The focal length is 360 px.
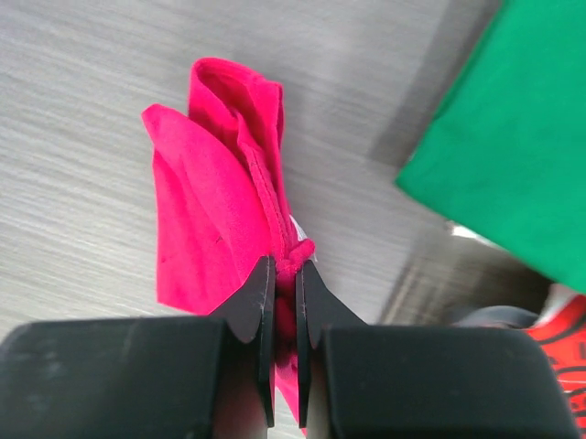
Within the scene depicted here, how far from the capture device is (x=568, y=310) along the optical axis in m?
0.292

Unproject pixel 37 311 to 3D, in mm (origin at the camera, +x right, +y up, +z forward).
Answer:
(-265, -96, 367)

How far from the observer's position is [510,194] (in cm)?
30.0

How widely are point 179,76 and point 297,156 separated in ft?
0.438

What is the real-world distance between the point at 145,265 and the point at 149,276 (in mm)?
12

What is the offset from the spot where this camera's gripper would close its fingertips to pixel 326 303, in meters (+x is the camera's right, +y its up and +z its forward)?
(0.011, -0.003, -0.058)

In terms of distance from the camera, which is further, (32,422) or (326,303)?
(326,303)

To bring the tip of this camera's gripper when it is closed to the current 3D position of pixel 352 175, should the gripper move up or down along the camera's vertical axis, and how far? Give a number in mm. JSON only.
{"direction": "up", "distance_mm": 60}

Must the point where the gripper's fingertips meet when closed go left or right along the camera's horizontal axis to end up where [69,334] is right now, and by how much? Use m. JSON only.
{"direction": "left", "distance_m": 0.019}

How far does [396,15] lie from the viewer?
1.064 ft

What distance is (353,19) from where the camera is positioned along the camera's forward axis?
0.325 m

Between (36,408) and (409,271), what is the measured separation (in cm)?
35.8

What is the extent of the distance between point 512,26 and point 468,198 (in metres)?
0.136

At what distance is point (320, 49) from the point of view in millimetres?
329

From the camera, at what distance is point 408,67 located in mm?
331

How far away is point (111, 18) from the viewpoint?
326 mm

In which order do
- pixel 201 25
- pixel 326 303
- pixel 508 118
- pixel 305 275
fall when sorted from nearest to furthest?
pixel 326 303 < pixel 305 275 < pixel 508 118 < pixel 201 25

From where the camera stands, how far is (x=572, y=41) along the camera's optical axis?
27.0 centimetres

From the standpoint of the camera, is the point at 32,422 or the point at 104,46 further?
the point at 104,46

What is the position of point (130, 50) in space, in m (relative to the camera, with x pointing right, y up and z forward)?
(-0.152, 0.157, 0.330)

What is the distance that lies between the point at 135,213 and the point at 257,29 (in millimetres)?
210

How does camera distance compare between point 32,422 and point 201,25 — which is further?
point 201,25

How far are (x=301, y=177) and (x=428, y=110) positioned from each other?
0.135 metres

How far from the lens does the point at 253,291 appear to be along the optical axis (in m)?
0.099

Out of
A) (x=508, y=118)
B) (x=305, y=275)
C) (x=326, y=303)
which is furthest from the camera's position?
(x=508, y=118)

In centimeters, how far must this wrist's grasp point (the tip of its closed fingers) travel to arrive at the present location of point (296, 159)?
20.8

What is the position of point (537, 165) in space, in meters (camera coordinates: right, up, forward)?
(0.203, 0.044, 0.296)
